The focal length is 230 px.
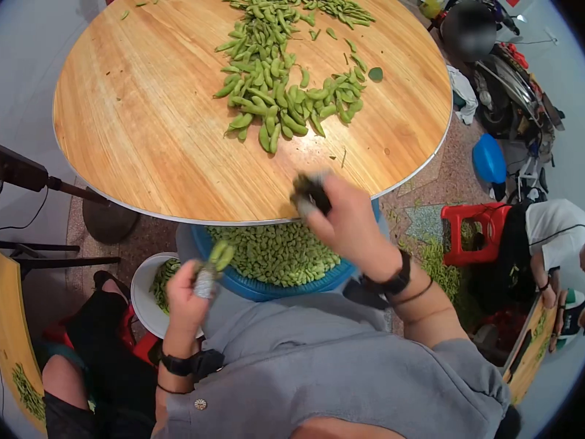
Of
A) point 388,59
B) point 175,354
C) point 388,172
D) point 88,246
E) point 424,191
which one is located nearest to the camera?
point 175,354

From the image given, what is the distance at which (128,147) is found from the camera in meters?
0.276

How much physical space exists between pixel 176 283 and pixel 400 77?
572 millimetres

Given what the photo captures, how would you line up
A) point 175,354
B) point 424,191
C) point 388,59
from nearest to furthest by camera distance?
point 175,354 < point 388,59 < point 424,191

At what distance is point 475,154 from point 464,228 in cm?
61.7

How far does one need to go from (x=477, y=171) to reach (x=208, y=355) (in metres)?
1.947

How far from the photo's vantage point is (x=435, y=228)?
121.4 centimetres

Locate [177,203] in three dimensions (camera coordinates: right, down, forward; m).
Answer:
(-0.160, -0.021, 0.284)

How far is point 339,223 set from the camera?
23.2 cm

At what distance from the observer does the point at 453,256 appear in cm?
110.4

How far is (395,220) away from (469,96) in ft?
4.655

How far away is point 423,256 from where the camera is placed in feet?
3.883

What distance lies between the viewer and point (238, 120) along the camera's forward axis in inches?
11.75

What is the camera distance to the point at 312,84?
33.7 cm

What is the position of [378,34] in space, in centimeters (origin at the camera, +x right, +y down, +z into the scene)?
(23.3, -46.5, 39.2)

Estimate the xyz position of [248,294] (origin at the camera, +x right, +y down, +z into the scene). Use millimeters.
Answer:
(-89, 156, 442)

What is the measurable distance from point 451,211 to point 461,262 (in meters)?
0.325

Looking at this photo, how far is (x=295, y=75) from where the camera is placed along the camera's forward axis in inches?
13.14

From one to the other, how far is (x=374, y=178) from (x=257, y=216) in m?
0.190

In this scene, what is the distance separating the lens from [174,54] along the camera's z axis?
0.303 metres

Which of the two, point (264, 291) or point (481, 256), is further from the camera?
point (481, 256)

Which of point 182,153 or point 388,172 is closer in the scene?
point 182,153

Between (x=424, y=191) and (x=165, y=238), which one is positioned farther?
(x=424, y=191)
